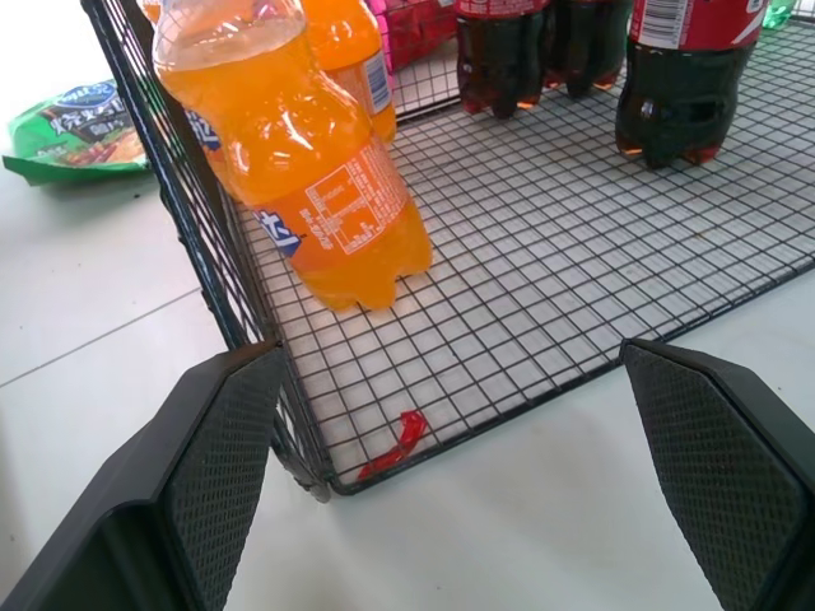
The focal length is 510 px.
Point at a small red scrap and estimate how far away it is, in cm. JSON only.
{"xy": [411, 433], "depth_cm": 18.7}
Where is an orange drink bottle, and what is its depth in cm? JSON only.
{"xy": [304, 191], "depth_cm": 19.1}
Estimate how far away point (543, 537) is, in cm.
15.3
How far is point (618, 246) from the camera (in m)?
0.244
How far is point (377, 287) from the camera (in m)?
0.224
